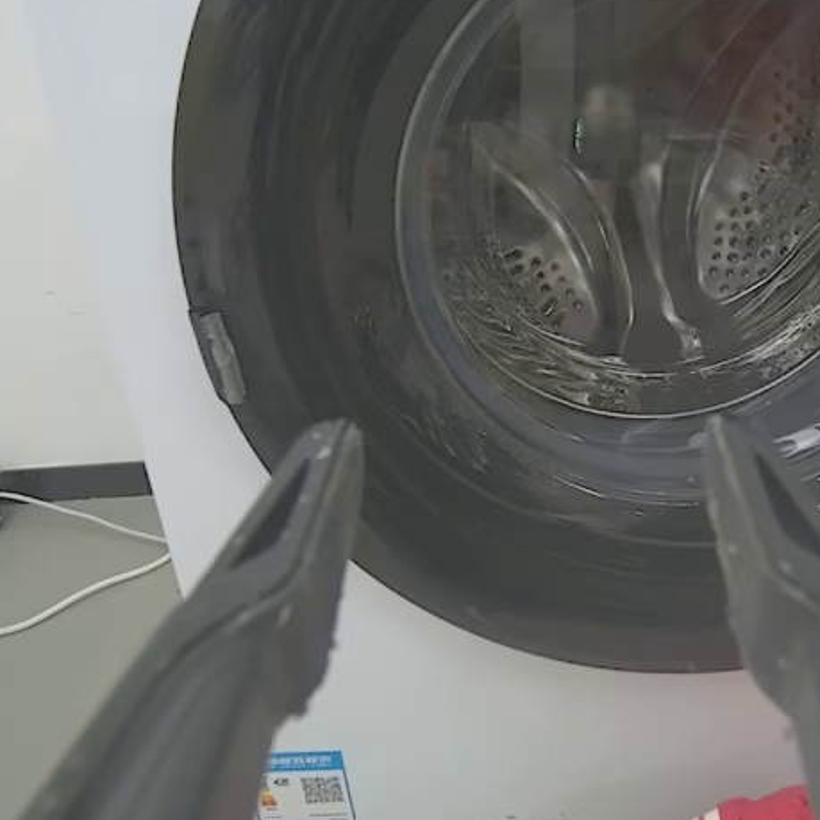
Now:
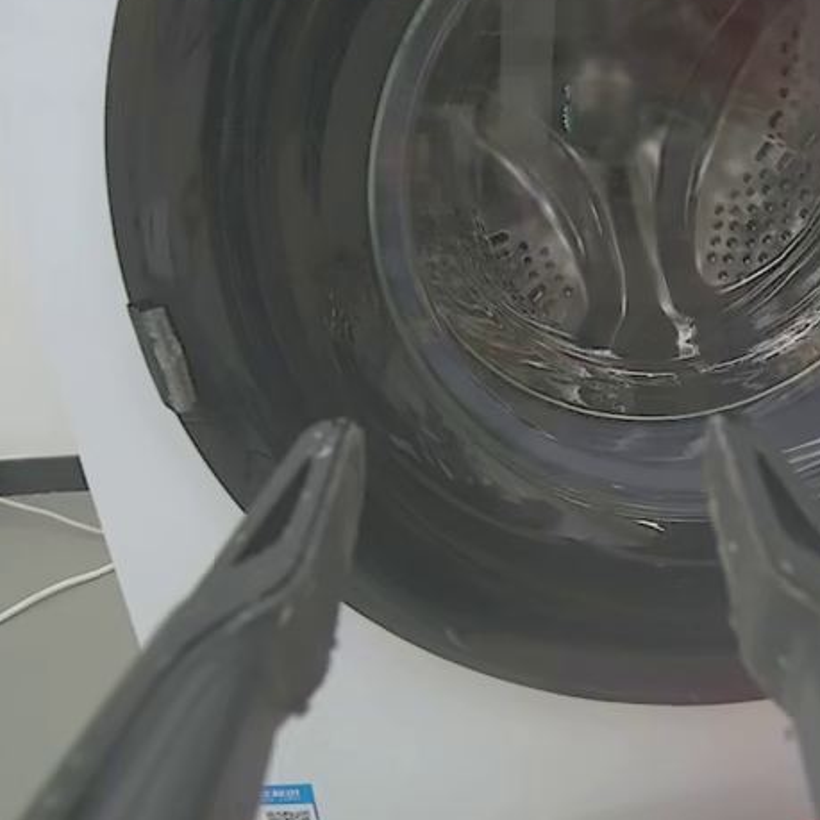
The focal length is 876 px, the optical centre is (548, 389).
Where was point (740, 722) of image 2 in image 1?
[732, 696]
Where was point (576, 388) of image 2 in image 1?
[585, 393]
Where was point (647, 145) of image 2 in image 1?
[650, 168]
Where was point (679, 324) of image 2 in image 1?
[684, 333]
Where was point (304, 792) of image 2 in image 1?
[335, 758]
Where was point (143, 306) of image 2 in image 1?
[202, 311]
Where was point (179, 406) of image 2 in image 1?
[232, 398]
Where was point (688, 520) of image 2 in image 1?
[682, 504]
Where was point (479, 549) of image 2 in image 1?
[494, 529]
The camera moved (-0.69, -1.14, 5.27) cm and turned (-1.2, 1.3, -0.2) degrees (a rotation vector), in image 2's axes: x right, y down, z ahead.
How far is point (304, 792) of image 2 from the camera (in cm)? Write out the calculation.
In image 1: (335, 758)
Lens distortion: small
With the camera's turn undone = (335, 758) rotated by (1.2, -1.3, 0.2) degrees = (314, 738)
Disparity in y = 738 - 792 = -54 px
Pixels from centre = 738 - 389 = 349 px
Depth = (focal length * move down - pixels from centre * move ahead) / disparity = (876 * (-1.14) - 349 * 5.27) / (-54) = (-998.64 - 1839.23) / (-54) = -2837.87 / (-54) = 52.6 cm
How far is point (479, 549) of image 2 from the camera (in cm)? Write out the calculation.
In image 1: (494, 529)
Lens distortion: small
With the camera's turn undone = (494, 529) rotated by (1.2, -1.3, 0.2) degrees = (474, 510)
Disparity in y = 510 - 549 = -39 px
Pixels from centre = 510 - 389 = 121 px
Depth = (focal length * move down - pixels from centre * move ahead) / disparity = (876 * (-1.14) - 121 * 5.27) / (-39) = (-998.64 - 637.67) / (-39) = -1636.31 / (-39) = 42.0 cm
